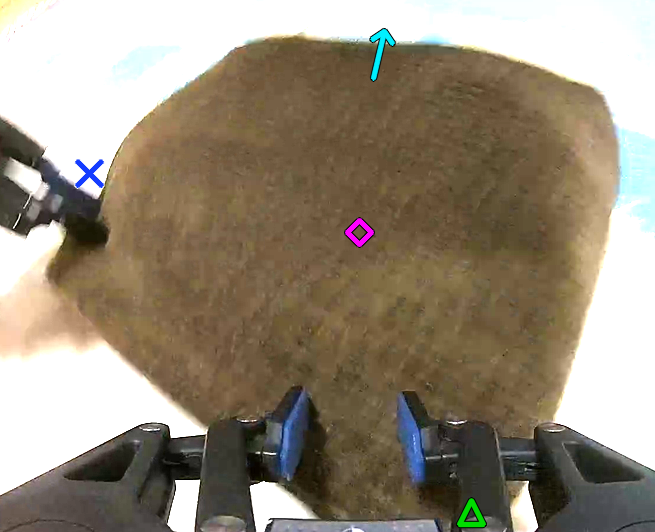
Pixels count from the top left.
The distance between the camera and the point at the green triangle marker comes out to 5.8 cm.
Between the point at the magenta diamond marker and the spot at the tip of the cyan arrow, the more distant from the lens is the spot at the tip of the cyan arrow.
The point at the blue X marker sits 36.6 cm from the camera.
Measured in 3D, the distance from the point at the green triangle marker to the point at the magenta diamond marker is 15.1 cm.
